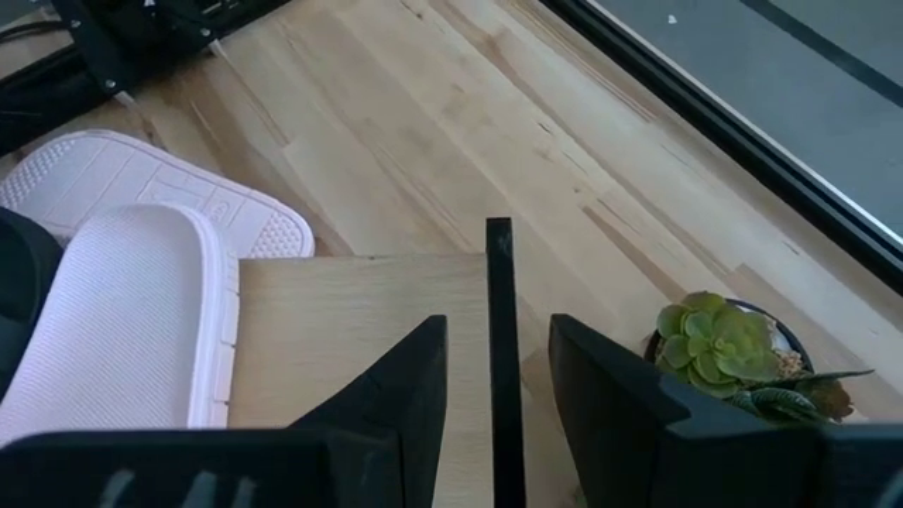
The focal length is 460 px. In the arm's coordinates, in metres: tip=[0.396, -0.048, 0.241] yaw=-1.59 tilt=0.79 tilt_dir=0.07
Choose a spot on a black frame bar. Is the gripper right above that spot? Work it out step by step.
Black frame bar: pixel (501, 339)
Spot straight below the gripper: (504, 379)
Error right in the image: about 0.000 m
Error up in the image: about 0.015 m
Image right, in the arm's axes = (cos(yaw), sin(yaw)) = (cos(-1.59), sin(-1.59)) = (-0.019, -1.000)
Image up, in the arm's axes = (-sin(yaw), cos(yaw)) = (1.000, -0.019)
Move = error right * image right + error up * image up = 0.000 * (-0.019, -1.000) + 0.015 * (1.000, -0.019) = (0.015, 0.000) m
Target = tip + move = (0.396, -0.048) + (0.015, 0.000) = (0.411, -0.048) m
Length of the move = sqrt(0.015^2 + 0.000^2) = 0.015 m
Lined up (within 0.02 m)? 0.015 < 0.02, so yes
